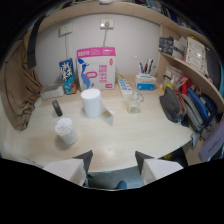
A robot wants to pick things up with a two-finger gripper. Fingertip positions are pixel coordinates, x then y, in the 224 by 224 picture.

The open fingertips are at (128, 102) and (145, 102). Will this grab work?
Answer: No

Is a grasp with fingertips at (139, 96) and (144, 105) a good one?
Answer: No

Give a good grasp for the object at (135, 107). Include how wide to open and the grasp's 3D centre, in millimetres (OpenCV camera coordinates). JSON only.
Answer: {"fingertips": [[126, 97], [142, 96]], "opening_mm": 78, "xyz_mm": [102, -69, 375]}

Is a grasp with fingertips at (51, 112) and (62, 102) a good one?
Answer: Yes

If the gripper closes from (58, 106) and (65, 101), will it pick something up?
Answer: No

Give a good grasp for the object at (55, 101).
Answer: [[52, 109], [61, 104]]

